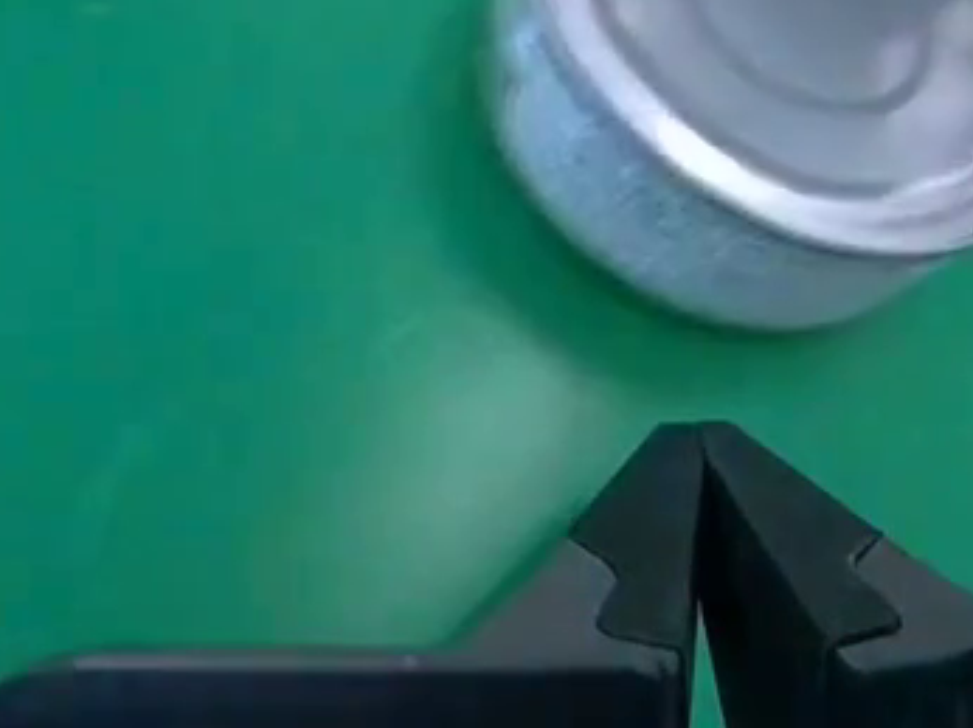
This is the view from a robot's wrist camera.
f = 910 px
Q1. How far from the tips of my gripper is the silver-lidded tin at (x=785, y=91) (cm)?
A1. 4.7 centimeters.

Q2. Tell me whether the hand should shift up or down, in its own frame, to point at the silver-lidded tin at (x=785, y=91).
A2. Up.

